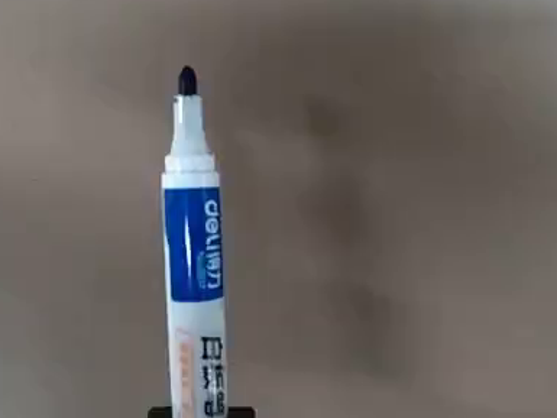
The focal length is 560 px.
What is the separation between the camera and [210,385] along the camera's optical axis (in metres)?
0.13

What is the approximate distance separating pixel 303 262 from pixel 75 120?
0.307 ft

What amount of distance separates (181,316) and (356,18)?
95mm

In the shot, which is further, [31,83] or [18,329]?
[18,329]

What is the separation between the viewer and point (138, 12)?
177 millimetres

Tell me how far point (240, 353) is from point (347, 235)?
2.39 inches

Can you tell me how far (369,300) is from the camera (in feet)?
0.59

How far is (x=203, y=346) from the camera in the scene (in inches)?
5.28

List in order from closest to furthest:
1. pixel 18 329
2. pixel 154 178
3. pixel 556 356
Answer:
pixel 556 356, pixel 154 178, pixel 18 329

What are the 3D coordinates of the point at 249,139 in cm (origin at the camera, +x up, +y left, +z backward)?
(2.2, 0.9, -17.8)

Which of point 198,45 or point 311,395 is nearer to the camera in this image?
point 198,45

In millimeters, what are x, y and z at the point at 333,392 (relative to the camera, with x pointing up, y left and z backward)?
(-64, -19, -194)

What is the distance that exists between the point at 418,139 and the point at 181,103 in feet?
0.23

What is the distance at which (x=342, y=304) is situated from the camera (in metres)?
0.18

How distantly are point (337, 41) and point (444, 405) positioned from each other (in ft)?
0.39

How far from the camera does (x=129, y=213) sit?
19.8 centimetres

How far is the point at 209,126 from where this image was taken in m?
0.18

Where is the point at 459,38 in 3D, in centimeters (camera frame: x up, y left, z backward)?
(4.5, -4.8, -15.5)

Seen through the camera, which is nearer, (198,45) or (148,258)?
(198,45)

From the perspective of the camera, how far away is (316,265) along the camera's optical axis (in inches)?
7.20

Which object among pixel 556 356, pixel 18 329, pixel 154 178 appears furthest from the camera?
pixel 18 329

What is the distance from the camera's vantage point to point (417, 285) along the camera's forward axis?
17.6 centimetres
